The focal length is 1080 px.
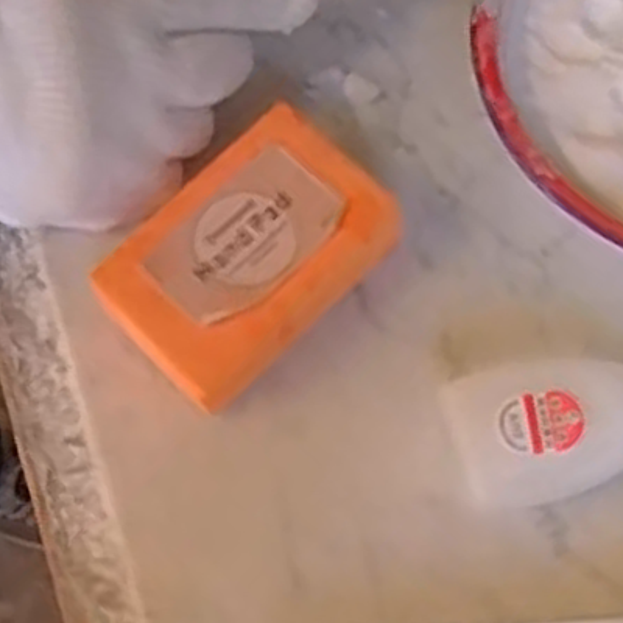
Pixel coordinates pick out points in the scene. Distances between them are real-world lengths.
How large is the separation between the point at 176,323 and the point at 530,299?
12.7 centimetres

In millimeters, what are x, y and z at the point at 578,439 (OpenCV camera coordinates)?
(84, 41, 347)

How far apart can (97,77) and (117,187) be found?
0.136 ft

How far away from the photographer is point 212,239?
0.36 metres

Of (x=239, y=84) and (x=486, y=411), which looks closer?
(x=486, y=411)

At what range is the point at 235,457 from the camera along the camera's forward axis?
36.1 cm

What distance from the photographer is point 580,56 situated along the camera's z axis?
387 millimetres

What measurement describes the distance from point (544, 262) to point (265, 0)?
136mm

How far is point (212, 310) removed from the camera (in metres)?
0.35

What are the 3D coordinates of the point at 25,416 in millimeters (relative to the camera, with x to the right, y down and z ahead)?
(-102, 38, 381)

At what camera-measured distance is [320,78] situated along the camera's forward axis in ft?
1.38

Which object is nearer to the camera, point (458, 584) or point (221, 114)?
point (458, 584)

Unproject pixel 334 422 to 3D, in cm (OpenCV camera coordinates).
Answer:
(0.8, 3.8, 36.6)

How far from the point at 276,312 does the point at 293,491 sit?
6.0cm

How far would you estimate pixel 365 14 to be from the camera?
0.44 m

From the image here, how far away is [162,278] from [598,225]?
0.14 meters

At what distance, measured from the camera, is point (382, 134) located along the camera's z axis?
16.19 inches

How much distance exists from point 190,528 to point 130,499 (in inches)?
0.94

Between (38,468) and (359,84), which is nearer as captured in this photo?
(38,468)

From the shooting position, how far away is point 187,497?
0.36 meters

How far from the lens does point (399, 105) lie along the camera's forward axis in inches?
16.50
